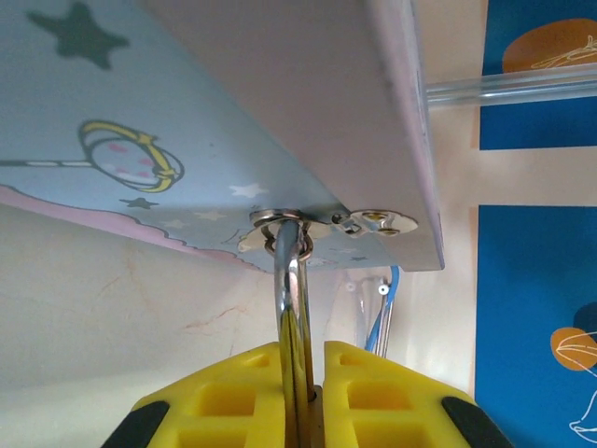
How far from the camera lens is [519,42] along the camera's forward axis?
0.617 meters

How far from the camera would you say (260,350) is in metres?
0.084

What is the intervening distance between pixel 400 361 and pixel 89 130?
65.7cm

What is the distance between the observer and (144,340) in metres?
0.122

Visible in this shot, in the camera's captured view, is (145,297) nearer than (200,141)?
No

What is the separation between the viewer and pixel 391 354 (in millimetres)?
637

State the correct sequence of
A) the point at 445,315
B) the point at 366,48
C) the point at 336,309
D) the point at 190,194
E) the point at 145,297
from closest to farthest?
the point at 366,48 < the point at 190,194 < the point at 145,297 < the point at 336,309 < the point at 445,315

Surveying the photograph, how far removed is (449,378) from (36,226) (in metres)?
0.644

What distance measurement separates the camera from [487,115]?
2.338 feet

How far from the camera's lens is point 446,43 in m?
0.639

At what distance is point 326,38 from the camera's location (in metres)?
0.041

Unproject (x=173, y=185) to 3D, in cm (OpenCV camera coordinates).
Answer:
(-2.7, -0.8, 7.7)

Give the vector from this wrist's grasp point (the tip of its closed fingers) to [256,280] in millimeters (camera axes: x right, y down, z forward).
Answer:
(-23, -5, 97)

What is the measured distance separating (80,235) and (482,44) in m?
0.724

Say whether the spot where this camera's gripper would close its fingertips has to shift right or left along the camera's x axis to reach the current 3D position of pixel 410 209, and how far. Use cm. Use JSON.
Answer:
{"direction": "right", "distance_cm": 2.4}

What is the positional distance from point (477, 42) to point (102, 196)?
719 mm

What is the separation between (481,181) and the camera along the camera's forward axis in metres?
0.676

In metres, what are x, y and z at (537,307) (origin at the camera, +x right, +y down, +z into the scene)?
(0.383, 0.135, 0.582)

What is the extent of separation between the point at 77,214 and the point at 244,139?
0.187ft

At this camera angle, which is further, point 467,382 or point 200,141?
point 467,382

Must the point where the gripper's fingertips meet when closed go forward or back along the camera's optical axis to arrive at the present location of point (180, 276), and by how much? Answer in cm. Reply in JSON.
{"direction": "forward", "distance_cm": 4.4}

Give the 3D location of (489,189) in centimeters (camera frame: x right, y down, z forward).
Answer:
(34.8, -6.3, 66.7)

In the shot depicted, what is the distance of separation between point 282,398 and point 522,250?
669 millimetres

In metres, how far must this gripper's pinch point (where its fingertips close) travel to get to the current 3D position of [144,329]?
0.061

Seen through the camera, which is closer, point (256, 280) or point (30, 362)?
point (30, 362)

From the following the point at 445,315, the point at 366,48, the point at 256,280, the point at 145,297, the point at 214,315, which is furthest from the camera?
the point at 445,315

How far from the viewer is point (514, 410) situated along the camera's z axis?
550 mm
